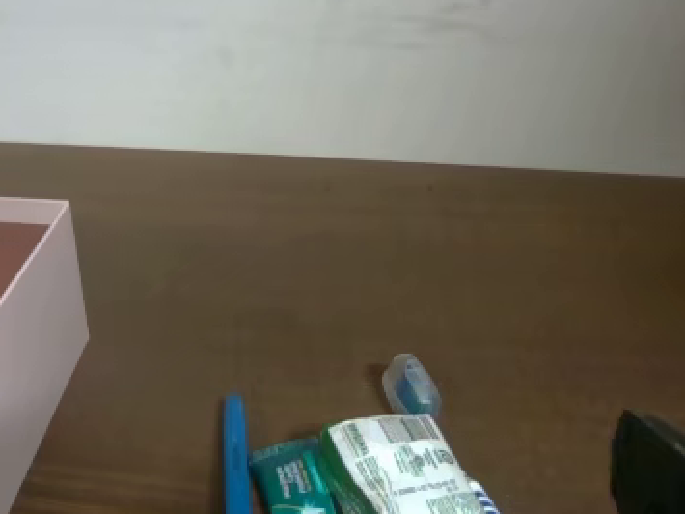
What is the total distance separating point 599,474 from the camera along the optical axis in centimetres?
32.2

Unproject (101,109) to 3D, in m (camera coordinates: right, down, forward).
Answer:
(-0.236, -0.145, 0.584)

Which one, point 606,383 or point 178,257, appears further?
point 178,257

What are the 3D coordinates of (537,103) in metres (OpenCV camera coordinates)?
(0.178, -0.143, 0.600)

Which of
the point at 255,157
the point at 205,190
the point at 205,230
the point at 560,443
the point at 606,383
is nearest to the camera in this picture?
the point at 560,443

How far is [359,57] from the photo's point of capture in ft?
1.866

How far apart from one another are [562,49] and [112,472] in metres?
0.503

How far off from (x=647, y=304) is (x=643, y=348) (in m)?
0.054

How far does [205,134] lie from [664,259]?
0.408m

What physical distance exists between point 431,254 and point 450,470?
0.231m

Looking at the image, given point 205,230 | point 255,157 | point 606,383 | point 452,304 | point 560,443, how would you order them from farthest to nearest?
point 255,157
point 205,230
point 452,304
point 606,383
point 560,443

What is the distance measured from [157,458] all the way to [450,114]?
42.8cm

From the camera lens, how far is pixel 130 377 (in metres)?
0.340

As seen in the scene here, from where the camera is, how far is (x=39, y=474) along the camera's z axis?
0.919 ft

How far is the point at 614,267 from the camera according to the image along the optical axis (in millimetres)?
492

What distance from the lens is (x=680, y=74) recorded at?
58.9 cm

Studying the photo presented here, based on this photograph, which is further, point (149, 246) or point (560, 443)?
point (149, 246)

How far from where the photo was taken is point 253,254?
0.461 meters

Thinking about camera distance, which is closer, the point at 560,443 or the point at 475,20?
the point at 560,443

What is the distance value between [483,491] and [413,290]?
0.599ft

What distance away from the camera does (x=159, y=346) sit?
14.36 inches

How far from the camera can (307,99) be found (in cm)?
58.8

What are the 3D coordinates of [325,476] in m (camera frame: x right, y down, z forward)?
(-0.009, 0.096, 0.281)
